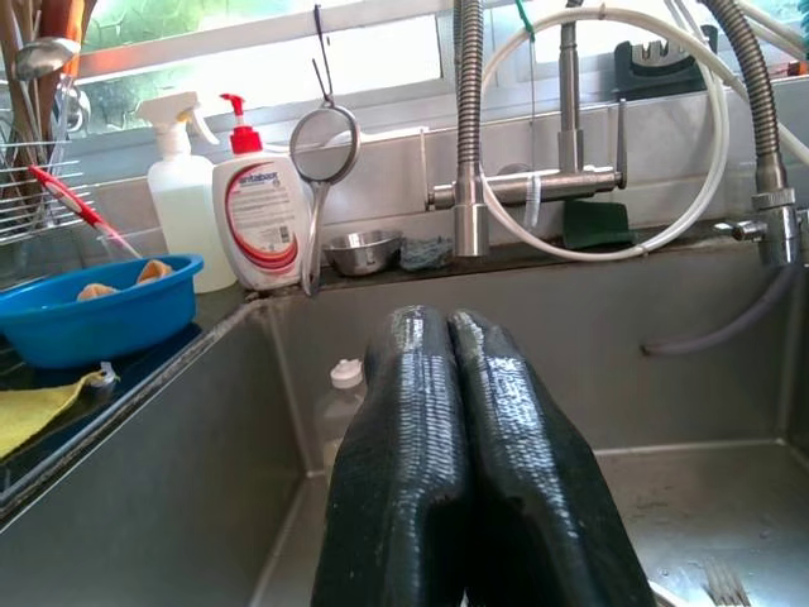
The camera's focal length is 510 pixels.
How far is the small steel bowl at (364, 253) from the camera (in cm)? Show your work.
True span ≈ 7.4 cm
Endpoints: (327, 259), (400, 248)
Span in the image = √((400 - 327)² + (259 - 248)²) = 74 px
Distance = focal length · true span / span in the image = 510 · 7.4 / 74 = 51.0 cm
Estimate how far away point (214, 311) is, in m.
0.48
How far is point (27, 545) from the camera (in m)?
0.24
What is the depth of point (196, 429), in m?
0.39
